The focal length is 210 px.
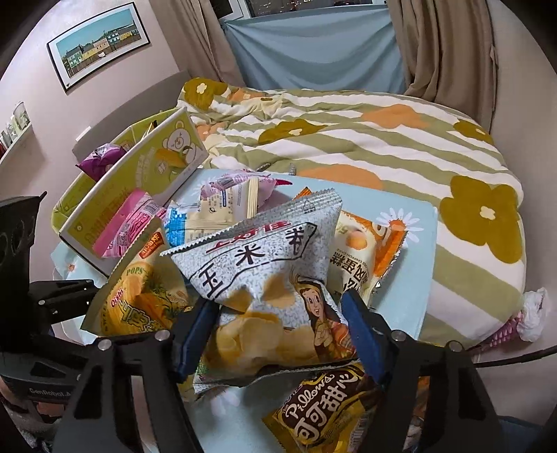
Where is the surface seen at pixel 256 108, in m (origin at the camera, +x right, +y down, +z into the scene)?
(-0.118, -0.665, 0.959)

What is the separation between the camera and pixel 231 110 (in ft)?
3.260

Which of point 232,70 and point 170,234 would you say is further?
point 232,70

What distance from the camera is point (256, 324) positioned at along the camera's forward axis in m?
0.091

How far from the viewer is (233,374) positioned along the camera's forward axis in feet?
0.315

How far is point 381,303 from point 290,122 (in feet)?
2.796

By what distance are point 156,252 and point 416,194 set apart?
1.762 feet

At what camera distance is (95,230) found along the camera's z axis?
0.729 feet

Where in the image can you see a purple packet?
(99, 162)

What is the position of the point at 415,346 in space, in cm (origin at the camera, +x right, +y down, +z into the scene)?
(5.5, 4.4, 6.4)

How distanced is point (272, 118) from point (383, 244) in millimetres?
951

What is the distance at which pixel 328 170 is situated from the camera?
22.26 inches

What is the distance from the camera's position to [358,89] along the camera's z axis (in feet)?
3.696

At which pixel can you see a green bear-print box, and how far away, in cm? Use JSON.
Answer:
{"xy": [150, 174], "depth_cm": 28.7}

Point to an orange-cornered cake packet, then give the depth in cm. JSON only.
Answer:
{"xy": [366, 251], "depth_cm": 14.2}

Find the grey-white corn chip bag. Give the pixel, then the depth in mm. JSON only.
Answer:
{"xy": [265, 265], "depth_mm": 100}

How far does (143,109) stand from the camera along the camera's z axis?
107.6cm

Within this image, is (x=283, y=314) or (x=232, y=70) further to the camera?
(x=232, y=70)

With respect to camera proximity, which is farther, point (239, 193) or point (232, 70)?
point (232, 70)

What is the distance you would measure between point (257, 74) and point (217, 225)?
5.571 ft

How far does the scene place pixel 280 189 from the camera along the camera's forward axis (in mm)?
284
